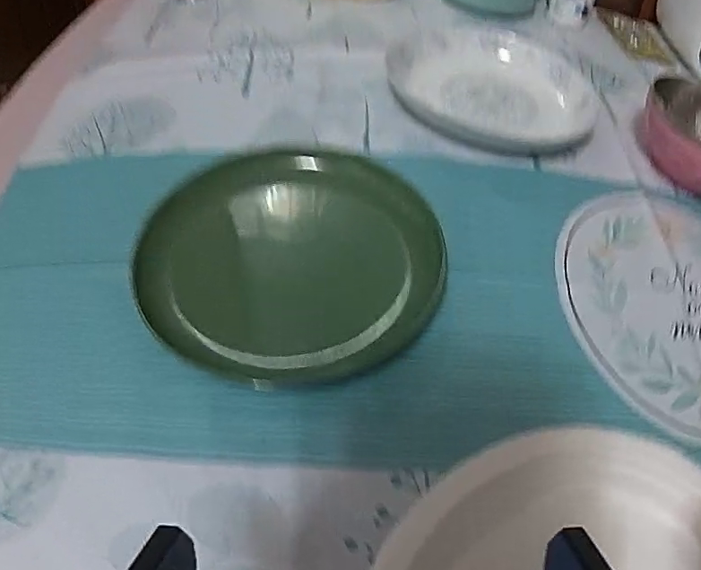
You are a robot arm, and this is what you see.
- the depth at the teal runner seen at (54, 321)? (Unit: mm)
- ~294 millimetres
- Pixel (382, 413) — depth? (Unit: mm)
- ~267 millimetres
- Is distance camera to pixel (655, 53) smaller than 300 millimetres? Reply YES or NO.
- NO
